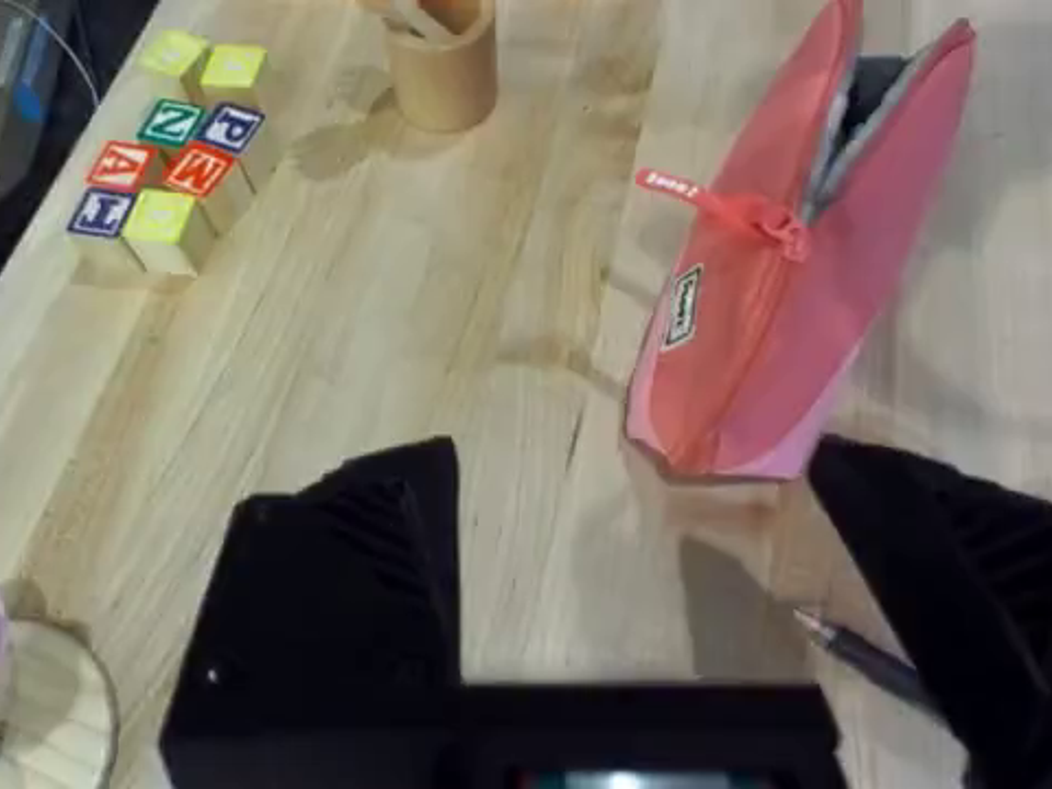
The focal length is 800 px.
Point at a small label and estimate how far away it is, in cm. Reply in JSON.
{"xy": [682, 314], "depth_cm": 32.6}
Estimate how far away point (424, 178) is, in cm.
43.4
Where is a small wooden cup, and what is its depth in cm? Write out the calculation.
Location: (443, 73)
Endpoints: (391, 68), (496, 63)
Size in the image = sqrt((496 - 391)^2 + (68 - 63)^2) = 105 px
Real size ≈ 5.6 cm
Distance = focal length * real size / size in the image = 800 * 5.6 / 105 = 42.7 cm
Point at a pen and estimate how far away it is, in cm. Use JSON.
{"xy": [838, 638], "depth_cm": 31.4}
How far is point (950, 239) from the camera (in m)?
0.396
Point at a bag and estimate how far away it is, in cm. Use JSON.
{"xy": [814, 204], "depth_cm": 30.2}
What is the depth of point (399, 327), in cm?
39.5
